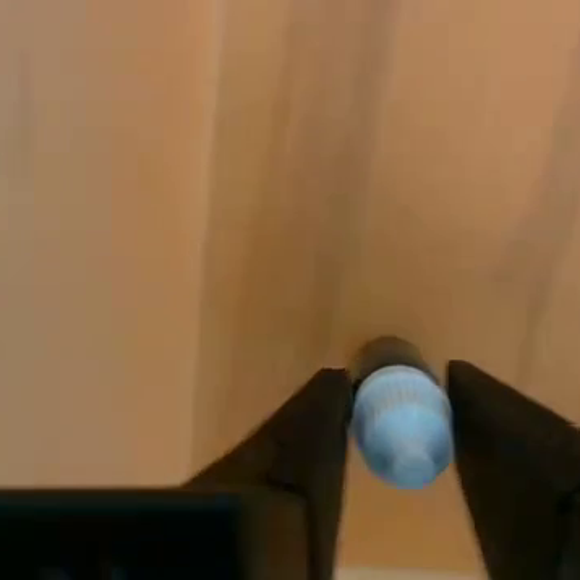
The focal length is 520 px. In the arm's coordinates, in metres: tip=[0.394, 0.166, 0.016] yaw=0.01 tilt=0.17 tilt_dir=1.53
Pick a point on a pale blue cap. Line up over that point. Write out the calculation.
Pale blue cap: at (404, 422)
Where the gripper would land: (399, 380)
Offset right in the image ≈ -0.002 m
Offset up in the image ≈ 0.002 m
Image right, in the arm's axes = (cos(yaw), sin(yaw)) = (cos(0.01), sin(0.01)) = (1.000, 0.010)
Image up, in the arm's axes = (-sin(yaw), cos(yaw)) = (-0.010, 1.000)
Move = offset right · image right + offset up · image up = -0.002 · (1.000, 0.010) + 0.002 · (-0.010, 1.000) = (-0.002, 0.002) m
New position = tip + move = (0.394, 0.166) + (-0.002, 0.002) = (0.392, 0.168) m
Distance to move = √((-0.002)² + 0.002²) = 0.003 m
Already lined up (within 0.02 m)? 0.003 < 0.02, so yes
